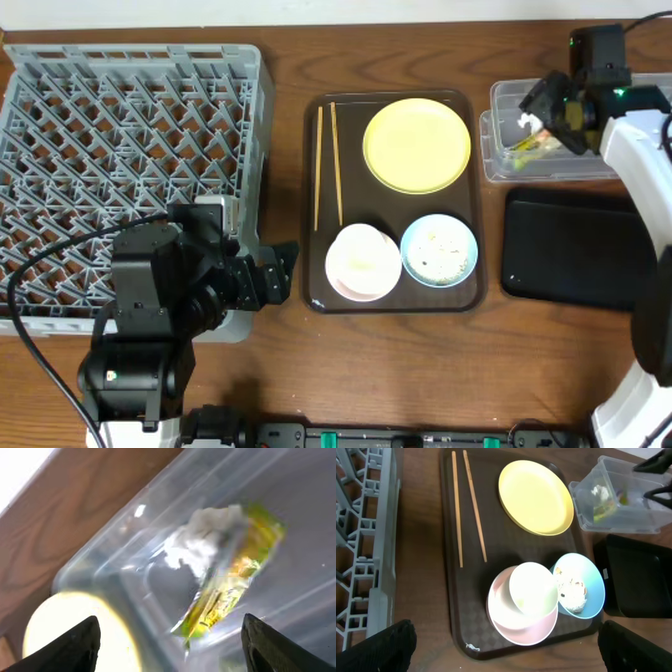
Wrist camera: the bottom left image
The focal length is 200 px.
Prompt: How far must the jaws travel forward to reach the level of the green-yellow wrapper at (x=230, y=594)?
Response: Approx. 2.9 inches

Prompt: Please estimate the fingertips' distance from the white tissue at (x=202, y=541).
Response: Approx. 3.8 inches

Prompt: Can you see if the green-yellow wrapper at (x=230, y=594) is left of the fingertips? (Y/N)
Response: N

